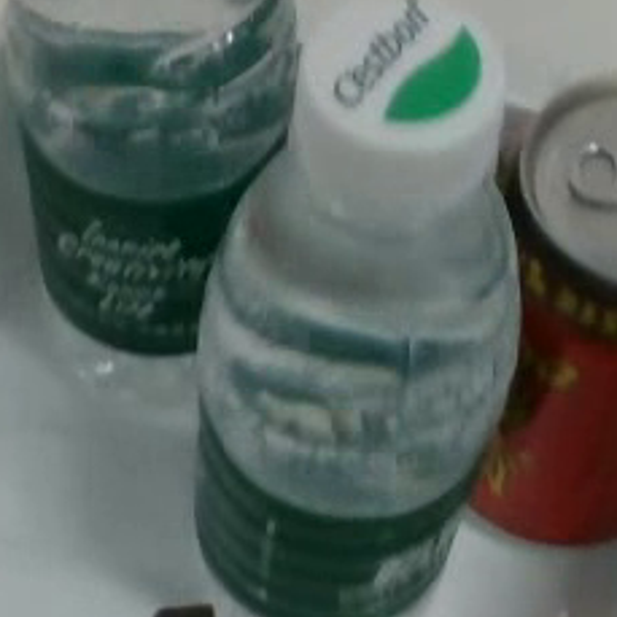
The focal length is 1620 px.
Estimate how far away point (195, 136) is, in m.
0.325
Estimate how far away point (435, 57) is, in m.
0.240
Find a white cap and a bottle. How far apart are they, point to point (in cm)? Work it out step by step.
White cap: pixel (402, 87), depth: about 23.7 cm
Bottle: pixel (359, 316), depth: about 26.4 cm
Offset in the image plane: about 3.1 cm
Depth offset = 26.4 - 23.7 = 2.7 cm
Distance = sqrt(offset in the image plane^2 + depth offset^2) = sqrt(3.1^2 + 2.7^2) = 4.1 cm
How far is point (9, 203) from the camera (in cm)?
41.3
